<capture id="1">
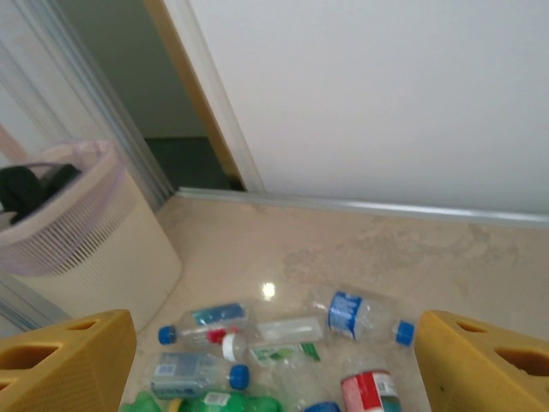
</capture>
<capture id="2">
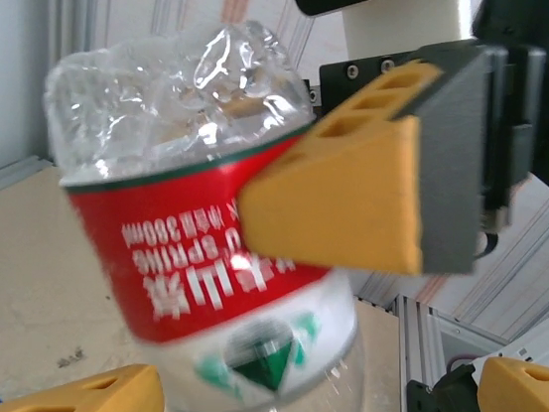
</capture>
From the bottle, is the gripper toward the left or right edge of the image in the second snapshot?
right
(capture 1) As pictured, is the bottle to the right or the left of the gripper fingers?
right
